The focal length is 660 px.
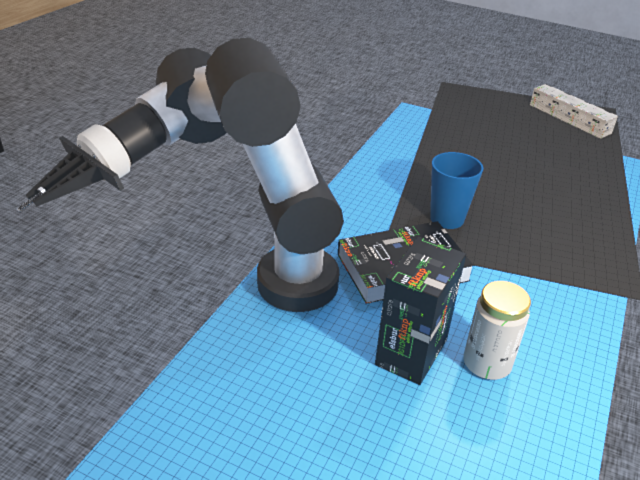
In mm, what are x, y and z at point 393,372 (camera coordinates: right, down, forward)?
(94, 170, 843)

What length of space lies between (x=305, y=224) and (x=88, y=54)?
105.16 inches

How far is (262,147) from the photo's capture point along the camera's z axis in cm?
77.4

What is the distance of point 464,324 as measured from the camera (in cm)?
92.1

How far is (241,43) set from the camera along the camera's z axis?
75.8cm

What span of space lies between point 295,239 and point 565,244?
489 mm

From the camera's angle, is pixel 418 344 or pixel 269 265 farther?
pixel 269 265

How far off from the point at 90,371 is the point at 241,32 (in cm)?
230.8

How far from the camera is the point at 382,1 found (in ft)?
12.844

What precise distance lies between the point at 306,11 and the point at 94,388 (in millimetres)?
2758

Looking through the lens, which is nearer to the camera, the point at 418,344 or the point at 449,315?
the point at 418,344

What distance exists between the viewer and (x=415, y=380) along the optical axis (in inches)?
32.64

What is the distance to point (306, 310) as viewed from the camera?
922mm

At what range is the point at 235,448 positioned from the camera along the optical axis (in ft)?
2.454

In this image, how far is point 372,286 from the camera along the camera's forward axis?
928 millimetres

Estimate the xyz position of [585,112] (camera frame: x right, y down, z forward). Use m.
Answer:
(0.557, -0.267, 1.375)

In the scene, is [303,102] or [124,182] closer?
[124,182]
